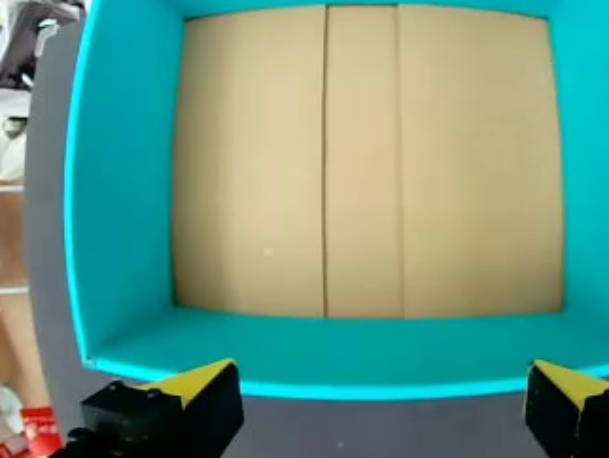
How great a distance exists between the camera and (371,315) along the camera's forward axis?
330 millimetres

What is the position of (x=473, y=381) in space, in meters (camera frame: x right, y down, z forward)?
(0.088, 0.084, 0.191)

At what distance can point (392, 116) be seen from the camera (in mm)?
321

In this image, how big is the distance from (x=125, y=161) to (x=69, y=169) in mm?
64

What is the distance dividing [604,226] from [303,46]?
0.955ft

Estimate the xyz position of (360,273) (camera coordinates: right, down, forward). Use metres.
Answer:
(0.046, 0.037, 0.331)

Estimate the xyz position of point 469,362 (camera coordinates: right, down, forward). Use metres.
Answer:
(0.098, 0.083, 0.219)

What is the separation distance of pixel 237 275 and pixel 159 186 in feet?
0.348

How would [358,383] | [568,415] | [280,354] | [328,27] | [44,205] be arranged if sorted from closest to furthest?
[568,415]
[358,383]
[280,354]
[328,27]
[44,205]

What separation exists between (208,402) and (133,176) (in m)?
0.257

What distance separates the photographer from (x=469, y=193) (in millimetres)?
311

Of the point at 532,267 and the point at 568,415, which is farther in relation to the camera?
the point at 532,267

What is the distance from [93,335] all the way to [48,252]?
229 mm

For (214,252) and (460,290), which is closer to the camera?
(460,290)

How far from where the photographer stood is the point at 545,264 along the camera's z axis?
0.986 feet

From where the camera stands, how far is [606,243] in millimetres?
226

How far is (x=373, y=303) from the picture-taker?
0.329 m

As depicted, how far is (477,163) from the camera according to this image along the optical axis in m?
0.309

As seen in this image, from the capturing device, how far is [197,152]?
0.357 meters

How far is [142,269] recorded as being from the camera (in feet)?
1.040

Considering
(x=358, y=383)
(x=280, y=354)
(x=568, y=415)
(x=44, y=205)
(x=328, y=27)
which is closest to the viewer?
(x=568, y=415)

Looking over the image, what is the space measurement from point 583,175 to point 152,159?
1.185 ft
